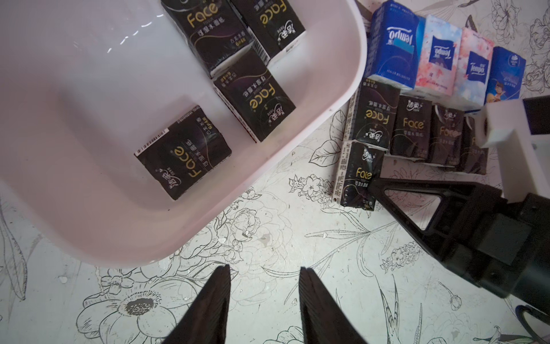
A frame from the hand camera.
> After spinning the image half a turn, is the black packet seen at (186, 151) on the left-hand side?
[a] yes [b] no
[b]
> To tow the black packet seen at (186, 151) further from the centre of the photo, which side of it should the rope be tied to, right or left?
[a] left [b] right
[a]
